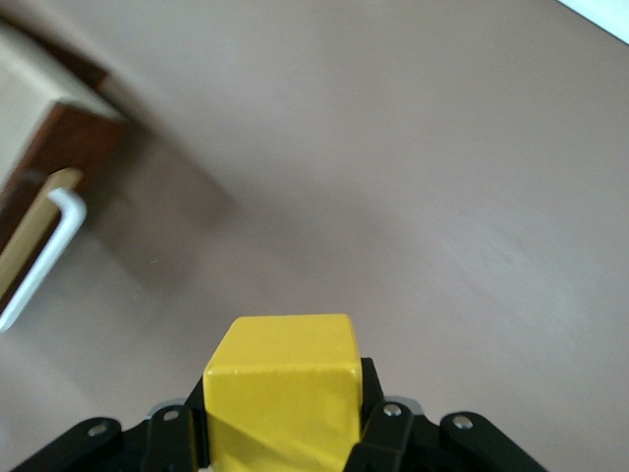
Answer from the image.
From the lens, the point at x=354, y=214 is about four hundred forty-one millimetres away.
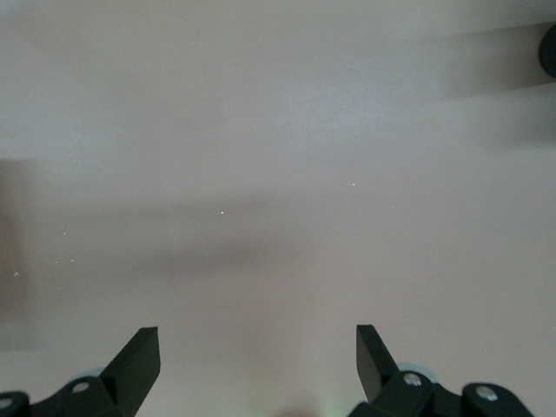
From the lens, the point at x=535, y=277 is about six hundred twenty-seven millimetres away.
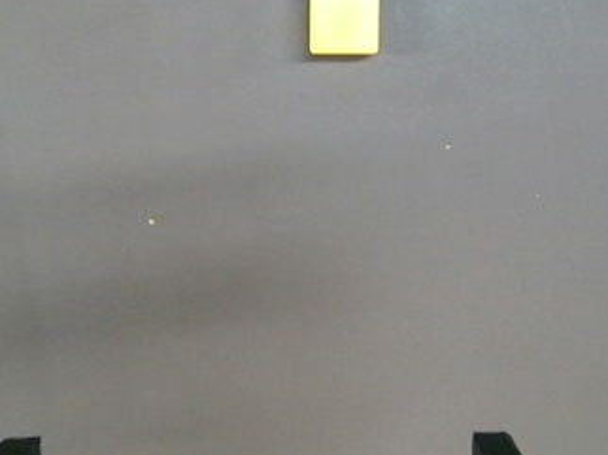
From the lens, the point at x=514, y=270 is about five hundred ninety-nine millimetres away.
